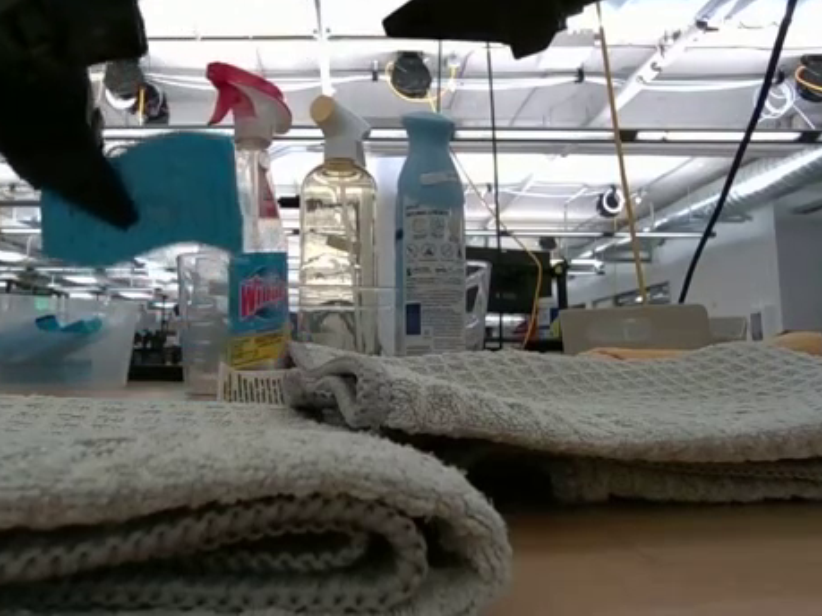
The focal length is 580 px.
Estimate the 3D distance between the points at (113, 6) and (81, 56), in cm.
4.6
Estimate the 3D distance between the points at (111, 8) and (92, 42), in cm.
3.0
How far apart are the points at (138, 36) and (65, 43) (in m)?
0.043
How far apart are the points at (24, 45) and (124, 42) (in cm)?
6.0
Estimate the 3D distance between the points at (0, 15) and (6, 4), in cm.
0.5
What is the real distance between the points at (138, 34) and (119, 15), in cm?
3.1
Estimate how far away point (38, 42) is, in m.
0.299
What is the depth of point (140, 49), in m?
0.354
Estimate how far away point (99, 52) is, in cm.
34.4
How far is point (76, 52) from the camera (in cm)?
33.6
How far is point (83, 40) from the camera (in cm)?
32.7
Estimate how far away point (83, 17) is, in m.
0.307
